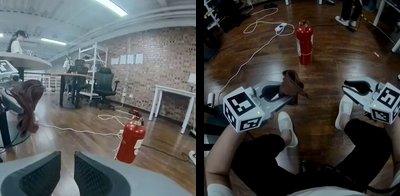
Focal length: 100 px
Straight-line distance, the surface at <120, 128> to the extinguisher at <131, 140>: 0.89 meters.
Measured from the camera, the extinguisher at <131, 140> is 0.49 meters away.
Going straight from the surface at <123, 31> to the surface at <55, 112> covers 3.13 meters.
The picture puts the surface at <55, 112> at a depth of 1.43 meters.
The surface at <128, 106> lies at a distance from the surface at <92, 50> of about 2.17 meters.
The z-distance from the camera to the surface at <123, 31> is 2.86 meters.
